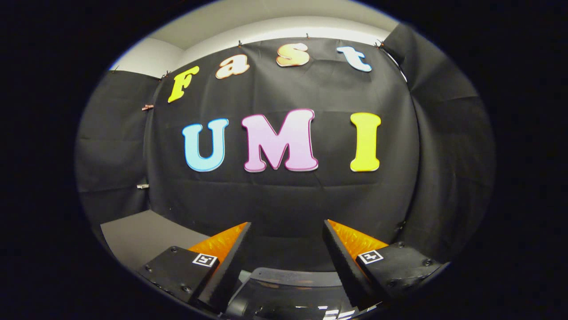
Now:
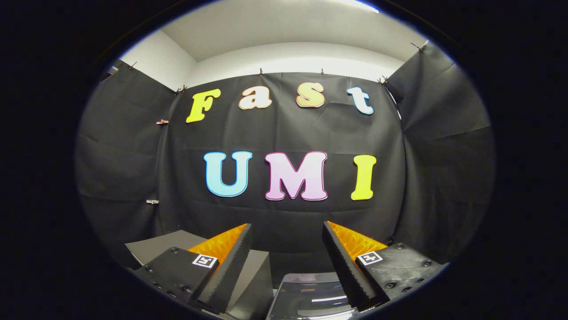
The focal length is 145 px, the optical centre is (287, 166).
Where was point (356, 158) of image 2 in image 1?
[353, 116]
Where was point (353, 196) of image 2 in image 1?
[353, 166]
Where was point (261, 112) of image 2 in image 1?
[238, 78]
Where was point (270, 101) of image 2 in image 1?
[247, 66]
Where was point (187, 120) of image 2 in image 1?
[168, 100]
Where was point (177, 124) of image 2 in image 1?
[160, 106]
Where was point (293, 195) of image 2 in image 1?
[275, 165]
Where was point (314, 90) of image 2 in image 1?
[297, 49]
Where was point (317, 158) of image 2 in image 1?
[302, 117]
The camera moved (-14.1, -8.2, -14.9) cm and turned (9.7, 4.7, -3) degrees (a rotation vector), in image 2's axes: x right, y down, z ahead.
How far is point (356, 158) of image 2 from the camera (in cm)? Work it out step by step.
In image 1: (353, 116)
Lens distortion: too large to triangulate
Depth by eye ≈ 80.6 cm
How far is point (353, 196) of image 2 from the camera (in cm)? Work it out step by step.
In image 1: (353, 166)
Lens distortion: too large to triangulate
Depth by eye ≈ 78.2 cm
